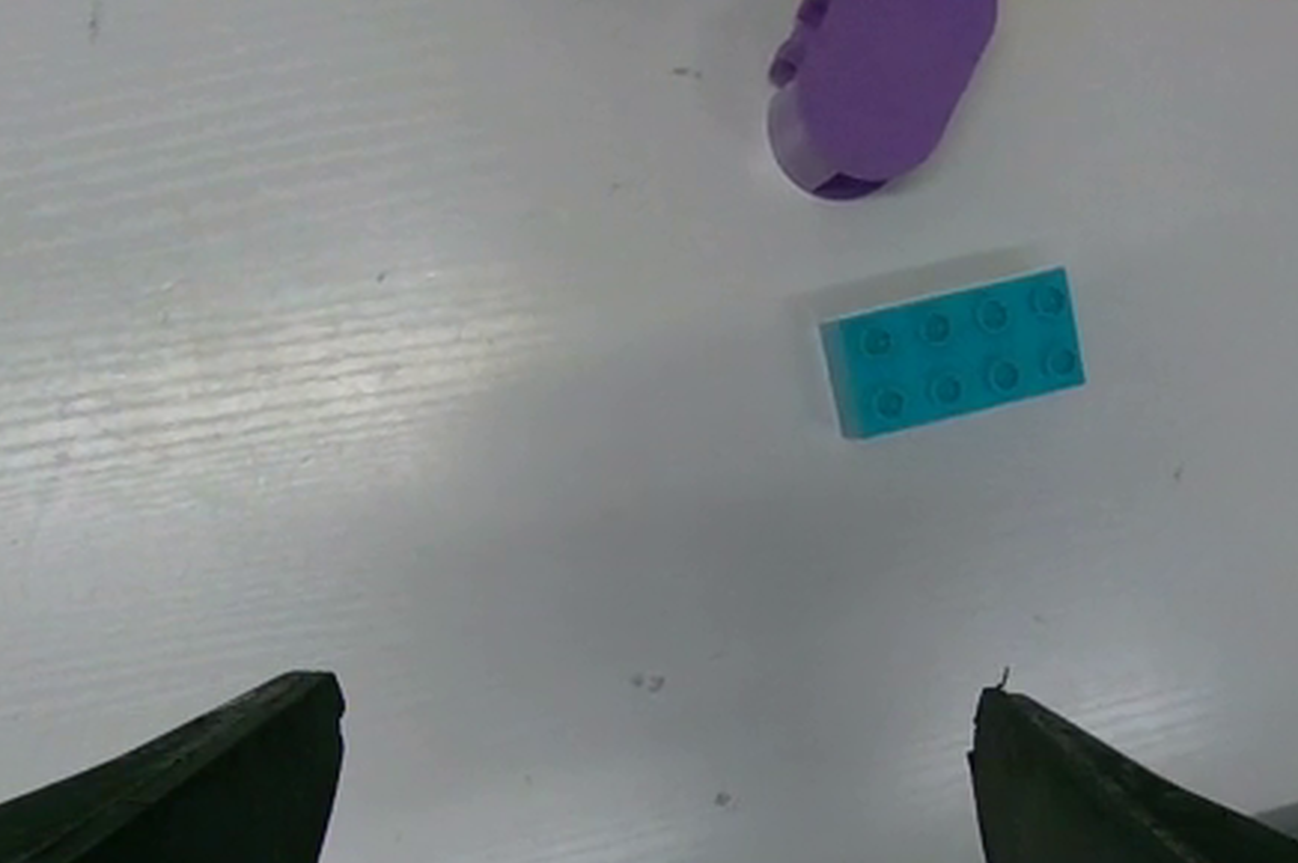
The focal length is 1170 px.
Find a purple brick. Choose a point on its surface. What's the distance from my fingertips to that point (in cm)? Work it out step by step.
Where the fingertips would meet: pixel (648, 710), depth ≈ 14.9 cm
Purple brick: pixel (870, 75), depth ≈ 27.6 cm
Forward = object depth - fingertip depth = 27.6 - 14.9 = 12.7 cm
Right of the fingertips ≈ 4.7 cm
Down from the fingertips ≈ -13.6 cm
Straight-line distance = sqrt(forward^2 + right^2 + down^2) = sqrt(12.7^2 + 4.7^2 + (-13.6)^2) = 19.2 cm
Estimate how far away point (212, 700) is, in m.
0.303
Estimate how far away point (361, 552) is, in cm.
30.4
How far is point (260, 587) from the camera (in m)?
0.301
